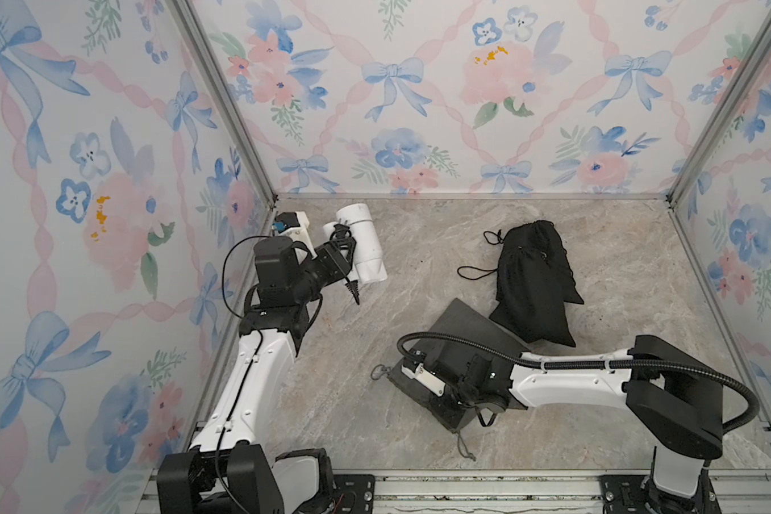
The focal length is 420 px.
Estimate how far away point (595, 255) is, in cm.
110.6
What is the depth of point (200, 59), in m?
0.904
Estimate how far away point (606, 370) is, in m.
0.506
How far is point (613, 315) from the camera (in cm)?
99.0
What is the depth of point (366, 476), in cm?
78.1
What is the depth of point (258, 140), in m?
1.111
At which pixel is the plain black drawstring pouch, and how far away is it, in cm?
(547, 242), 102.6 cm
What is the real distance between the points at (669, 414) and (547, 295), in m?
0.462
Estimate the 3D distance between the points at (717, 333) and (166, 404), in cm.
116.7
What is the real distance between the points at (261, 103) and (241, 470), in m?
0.867
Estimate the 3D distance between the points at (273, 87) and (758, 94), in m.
1.102
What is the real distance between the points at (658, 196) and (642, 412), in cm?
96.2
